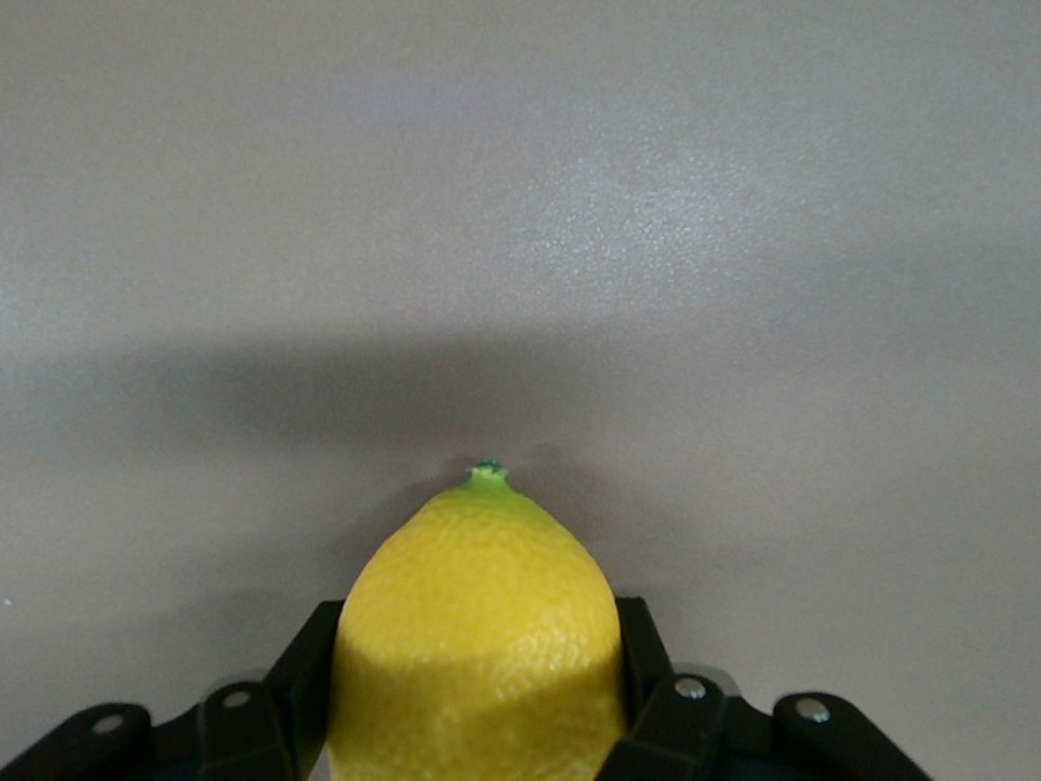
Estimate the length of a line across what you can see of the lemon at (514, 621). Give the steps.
Physical size ≈ 5.7 cm
Opposite edges: (340, 621), (617, 621)
Apparent size = 617 − 340 = 277 px
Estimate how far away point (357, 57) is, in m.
0.143
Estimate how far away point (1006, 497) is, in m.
0.161
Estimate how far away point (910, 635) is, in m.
0.166
